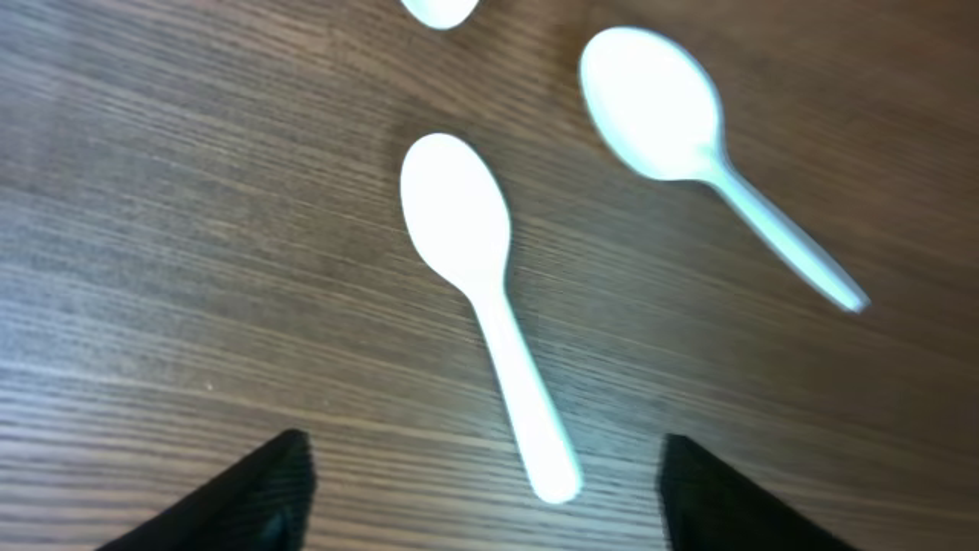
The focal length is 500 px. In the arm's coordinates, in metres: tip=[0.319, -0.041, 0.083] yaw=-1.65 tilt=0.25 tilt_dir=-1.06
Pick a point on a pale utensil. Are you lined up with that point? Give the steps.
Pale utensil: at (456, 216)
Spot straight below the gripper: (433, 296)
Gap right in the image ≈ 0.008 m
Gap up in the image ≈ 0.031 m
Image right, in the arm's axes = (cos(yaw), sin(yaw)) = (cos(-1.65), sin(-1.65)) = (-0.079, -0.997)
Image up, in the arm's axes = (-sin(yaw), cos(yaw)) = (0.997, -0.079)
Move = gap right × image right + gap up × image up = 0.008 × (-0.079, -0.997) + 0.031 × (0.997, -0.079) = (0.030, -0.010) m
Goal = tip + move = (0.319, -0.041) + (0.030, -0.010) = (0.349, -0.051) m
Distance to move = √(0.030² + (-0.010)²) = 0.032 m
Lined up (within 0.02 m)? 0.032 ≥ 0.02, so no
